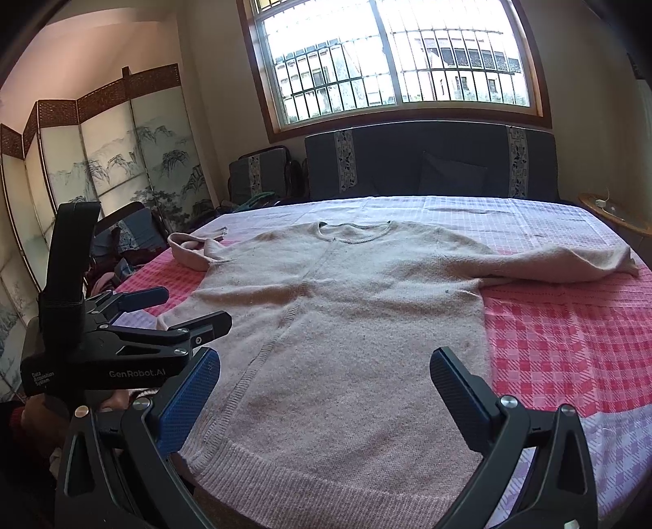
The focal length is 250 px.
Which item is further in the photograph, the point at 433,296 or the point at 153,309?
the point at 153,309

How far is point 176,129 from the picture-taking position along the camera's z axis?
1.597 m

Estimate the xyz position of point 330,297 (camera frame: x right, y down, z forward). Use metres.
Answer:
(0.007, 0.025, 0.298)

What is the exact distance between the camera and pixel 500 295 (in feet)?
0.800

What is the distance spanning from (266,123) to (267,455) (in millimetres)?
2007

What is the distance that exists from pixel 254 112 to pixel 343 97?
69.7 cm

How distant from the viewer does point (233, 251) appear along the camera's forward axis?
512mm

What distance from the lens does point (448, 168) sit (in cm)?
104.3

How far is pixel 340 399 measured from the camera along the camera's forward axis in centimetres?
18.1

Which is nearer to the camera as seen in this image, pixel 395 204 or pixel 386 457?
pixel 386 457

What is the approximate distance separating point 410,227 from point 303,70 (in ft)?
6.176

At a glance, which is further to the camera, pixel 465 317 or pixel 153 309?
pixel 153 309

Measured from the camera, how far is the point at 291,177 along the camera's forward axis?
1.619 m

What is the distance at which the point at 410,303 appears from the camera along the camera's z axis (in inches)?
10.15

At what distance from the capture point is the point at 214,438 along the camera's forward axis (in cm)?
15.8

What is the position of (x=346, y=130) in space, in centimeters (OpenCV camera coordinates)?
(12.9, -86.9, 129.9)

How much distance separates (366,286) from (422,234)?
0.542ft
